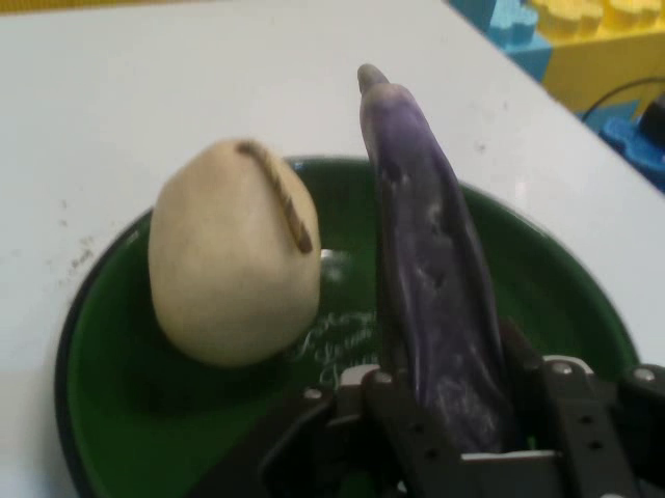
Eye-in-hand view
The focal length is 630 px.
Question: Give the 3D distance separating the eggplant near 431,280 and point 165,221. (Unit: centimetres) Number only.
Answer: 10.3

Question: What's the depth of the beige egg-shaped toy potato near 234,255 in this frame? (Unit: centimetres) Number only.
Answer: 21.3

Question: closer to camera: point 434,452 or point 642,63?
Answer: point 434,452

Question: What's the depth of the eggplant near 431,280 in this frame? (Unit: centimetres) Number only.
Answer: 17.0

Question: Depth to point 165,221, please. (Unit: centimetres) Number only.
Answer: 22.4

